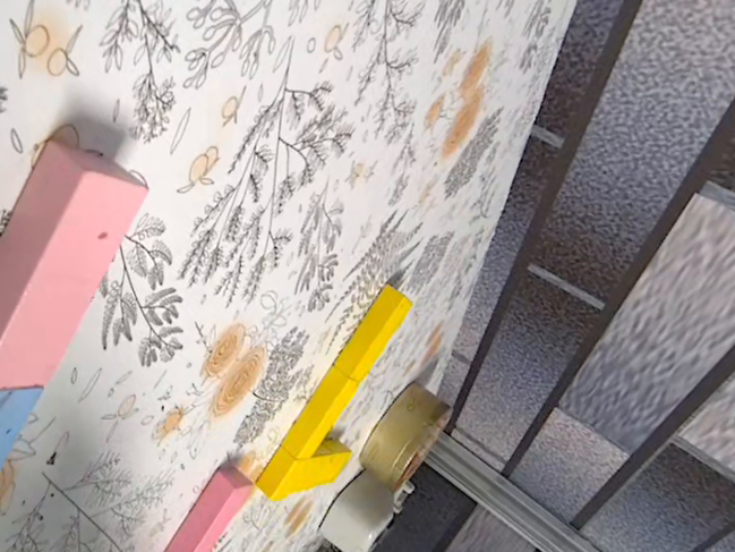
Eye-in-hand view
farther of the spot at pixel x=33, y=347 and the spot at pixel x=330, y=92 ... spot at pixel x=330, y=92
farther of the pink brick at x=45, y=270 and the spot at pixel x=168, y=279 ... spot at pixel x=168, y=279
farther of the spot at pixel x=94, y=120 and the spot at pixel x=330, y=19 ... spot at pixel x=330, y=19
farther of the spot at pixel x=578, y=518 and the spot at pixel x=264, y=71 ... spot at pixel x=578, y=518
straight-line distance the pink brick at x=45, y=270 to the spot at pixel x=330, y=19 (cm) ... 13.8
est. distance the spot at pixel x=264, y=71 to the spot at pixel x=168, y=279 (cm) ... 7.4
